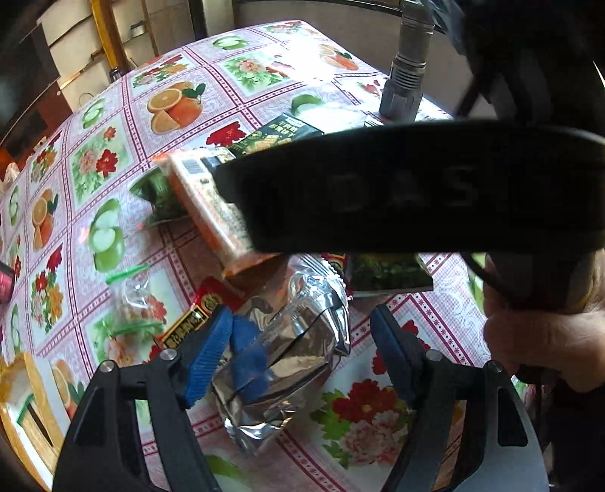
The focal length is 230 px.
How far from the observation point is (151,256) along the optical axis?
15.3 cm

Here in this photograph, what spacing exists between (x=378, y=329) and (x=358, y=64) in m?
0.387

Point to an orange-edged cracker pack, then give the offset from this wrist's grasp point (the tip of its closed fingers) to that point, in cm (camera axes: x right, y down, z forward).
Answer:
(216, 204), offset (-4.9, -6.1, -0.3)

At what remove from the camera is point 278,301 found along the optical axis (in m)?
0.115

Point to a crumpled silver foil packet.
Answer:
(299, 333)

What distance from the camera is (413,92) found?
188mm

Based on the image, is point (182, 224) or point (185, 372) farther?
point (182, 224)

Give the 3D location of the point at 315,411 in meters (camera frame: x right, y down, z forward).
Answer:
(0.009, 0.096, 0.114)

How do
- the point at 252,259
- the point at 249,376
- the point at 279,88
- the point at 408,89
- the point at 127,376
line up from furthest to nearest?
the point at 279,88 → the point at 408,89 → the point at 252,259 → the point at 249,376 → the point at 127,376

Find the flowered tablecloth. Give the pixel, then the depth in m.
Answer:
(114,159), 0.191 m

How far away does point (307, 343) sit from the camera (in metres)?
0.104

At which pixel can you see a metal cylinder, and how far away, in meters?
[408, 76], 0.172 meters

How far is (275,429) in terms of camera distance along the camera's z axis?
0.091 m

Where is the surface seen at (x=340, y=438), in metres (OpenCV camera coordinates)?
(0.024, 0.114, 0.105)

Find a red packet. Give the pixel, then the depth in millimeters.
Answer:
(204, 307), 127 millimeters

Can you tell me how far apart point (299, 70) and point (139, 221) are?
266 mm

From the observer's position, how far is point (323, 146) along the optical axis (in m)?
0.038

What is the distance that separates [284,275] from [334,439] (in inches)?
4.19

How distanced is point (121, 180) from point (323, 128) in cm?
22.2

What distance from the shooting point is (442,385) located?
55mm

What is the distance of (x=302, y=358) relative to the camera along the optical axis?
0.332ft

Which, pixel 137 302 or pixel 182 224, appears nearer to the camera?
pixel 137 302
